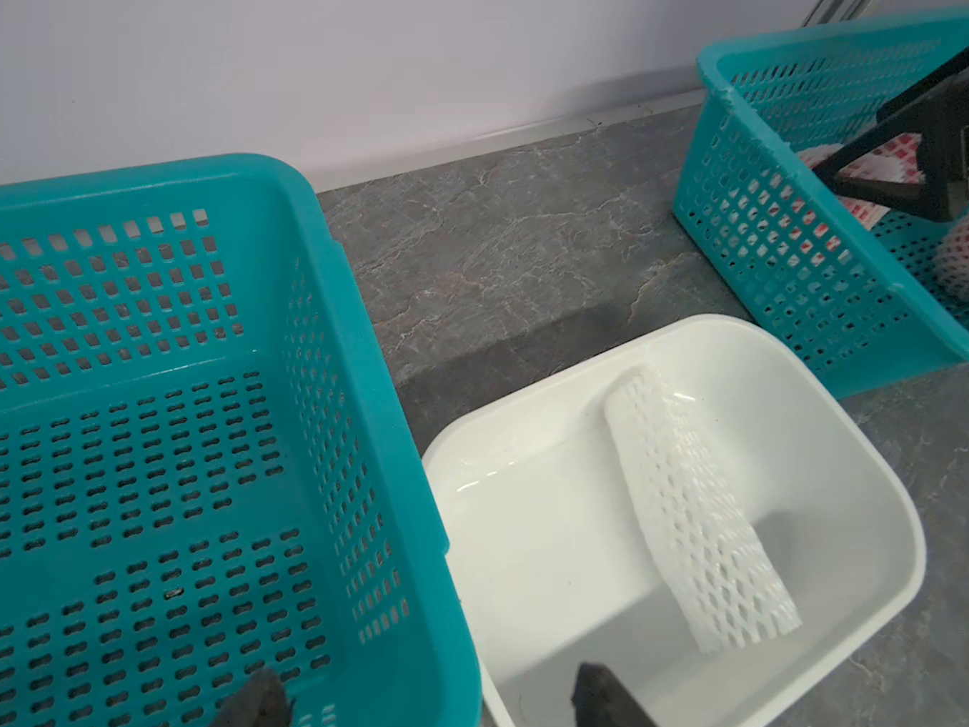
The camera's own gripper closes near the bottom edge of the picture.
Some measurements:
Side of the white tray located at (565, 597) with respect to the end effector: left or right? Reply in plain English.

The lateral correction needed for the white tray located at (565, 597) is to the right.

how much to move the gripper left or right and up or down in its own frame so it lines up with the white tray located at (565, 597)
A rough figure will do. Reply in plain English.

In the gripper frame, pointing the fingers straight at the white tray located at (565, 597) calls for a shift of 8 cm to the right and 11 cm down.

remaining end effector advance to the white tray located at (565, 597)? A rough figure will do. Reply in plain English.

In the gripper's forward direction, the gap from the tips to the white tray located at (565, 597) measures 14 cm.

